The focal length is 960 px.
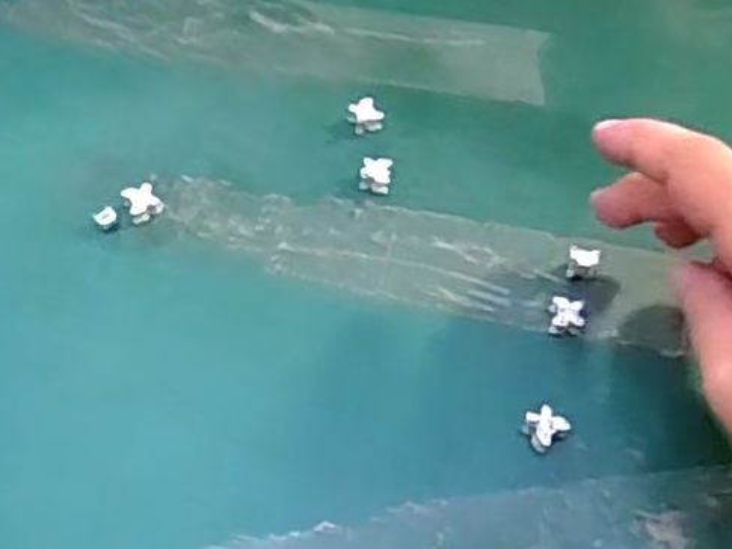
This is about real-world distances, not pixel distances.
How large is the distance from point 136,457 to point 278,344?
0.198ft

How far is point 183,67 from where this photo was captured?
0.39m

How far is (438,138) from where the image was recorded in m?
0.38

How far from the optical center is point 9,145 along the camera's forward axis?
363mm

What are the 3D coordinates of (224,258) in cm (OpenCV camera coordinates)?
(-5.1, -0.6, 34.5)

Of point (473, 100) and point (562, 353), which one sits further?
point (473, 100)

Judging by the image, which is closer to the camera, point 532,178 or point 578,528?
point 578,528

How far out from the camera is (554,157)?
37.9cm

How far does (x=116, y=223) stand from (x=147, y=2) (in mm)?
120

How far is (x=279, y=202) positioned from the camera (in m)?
0.36

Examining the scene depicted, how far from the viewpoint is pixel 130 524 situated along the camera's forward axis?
28.5 cm

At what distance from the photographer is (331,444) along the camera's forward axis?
307 millimetres

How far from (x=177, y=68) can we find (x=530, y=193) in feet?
0.50

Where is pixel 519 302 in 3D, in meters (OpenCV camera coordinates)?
(0.054, 0.010, 0.341)

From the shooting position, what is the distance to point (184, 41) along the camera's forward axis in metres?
0.40

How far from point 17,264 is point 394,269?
133mm

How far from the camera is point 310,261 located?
34.5 cm

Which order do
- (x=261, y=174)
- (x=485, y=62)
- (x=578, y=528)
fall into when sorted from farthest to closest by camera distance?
(x=485, y=62) → (x=261, y=174) → (x=578, y=528)

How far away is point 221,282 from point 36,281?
6.3 cm

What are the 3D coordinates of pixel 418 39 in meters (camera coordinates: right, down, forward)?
(0.023, -0.100, 0.411)

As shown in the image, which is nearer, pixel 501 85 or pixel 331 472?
pixel 331 472

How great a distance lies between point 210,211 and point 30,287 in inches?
2.71

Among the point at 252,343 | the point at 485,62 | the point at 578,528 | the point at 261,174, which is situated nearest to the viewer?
the point at 578,528
